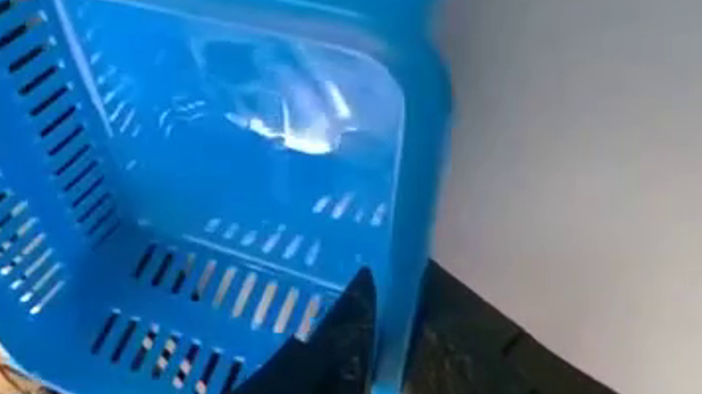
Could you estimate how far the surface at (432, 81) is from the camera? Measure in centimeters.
Approximately 6.2 cm
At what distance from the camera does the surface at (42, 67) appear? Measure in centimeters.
Approximately 16.0 cm
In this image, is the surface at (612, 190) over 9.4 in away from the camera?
No
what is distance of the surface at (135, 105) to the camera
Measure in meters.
Approximately 0.175 m
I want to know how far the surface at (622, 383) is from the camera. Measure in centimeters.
Approximately 19.1 cm
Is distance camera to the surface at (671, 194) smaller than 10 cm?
No
